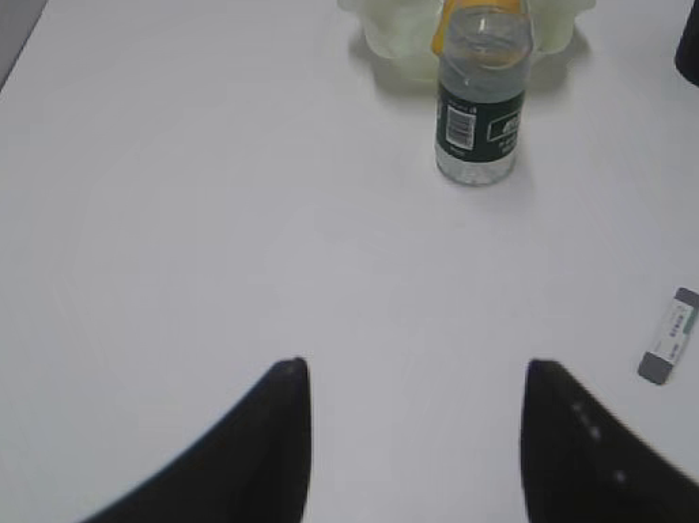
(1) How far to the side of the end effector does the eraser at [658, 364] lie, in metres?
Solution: 0.141 metres to the right.
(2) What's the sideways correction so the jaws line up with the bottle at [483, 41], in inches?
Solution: Just about 1.8 inches to the right.
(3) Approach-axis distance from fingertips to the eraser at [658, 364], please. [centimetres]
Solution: Around 22.5 centimetres to go.
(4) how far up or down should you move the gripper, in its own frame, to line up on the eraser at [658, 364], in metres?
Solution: It's 0.130 metres down in the gripper's frame.
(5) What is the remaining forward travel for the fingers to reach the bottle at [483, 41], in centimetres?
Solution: 31.4 centimetres ahead.
